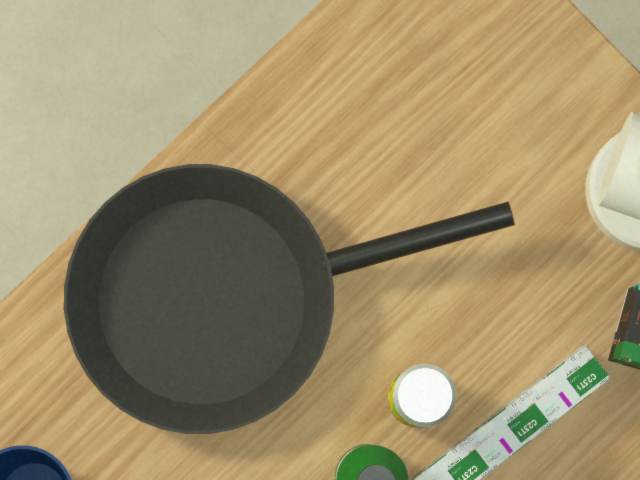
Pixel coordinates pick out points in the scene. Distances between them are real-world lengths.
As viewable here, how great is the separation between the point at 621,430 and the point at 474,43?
377 mm

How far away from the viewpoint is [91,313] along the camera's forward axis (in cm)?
178.5

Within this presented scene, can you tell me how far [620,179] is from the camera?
167.5cm

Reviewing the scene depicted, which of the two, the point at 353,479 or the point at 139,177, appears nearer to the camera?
the point at 353,479

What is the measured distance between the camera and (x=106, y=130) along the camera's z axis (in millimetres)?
2504

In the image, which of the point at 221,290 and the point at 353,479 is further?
the point at 221,290

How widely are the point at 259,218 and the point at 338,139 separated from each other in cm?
10.3

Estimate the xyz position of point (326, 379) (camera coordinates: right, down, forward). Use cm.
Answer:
(0.6, 12.6, 179.5)

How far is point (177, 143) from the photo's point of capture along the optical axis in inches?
71.47

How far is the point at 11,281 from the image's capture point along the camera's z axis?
2.485m

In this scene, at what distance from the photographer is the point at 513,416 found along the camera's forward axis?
1748mm

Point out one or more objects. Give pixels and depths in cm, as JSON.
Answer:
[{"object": "box", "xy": [519, 420], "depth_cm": 174.8}, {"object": "pan", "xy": [215, 294], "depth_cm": 179.8}]

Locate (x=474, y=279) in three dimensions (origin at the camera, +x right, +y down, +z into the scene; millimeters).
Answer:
(140, 36, 1804)

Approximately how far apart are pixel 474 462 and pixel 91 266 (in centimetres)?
38.4

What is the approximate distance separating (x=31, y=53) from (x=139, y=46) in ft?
0.449

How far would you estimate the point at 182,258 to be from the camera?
1801mm

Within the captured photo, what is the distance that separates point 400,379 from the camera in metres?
1.664
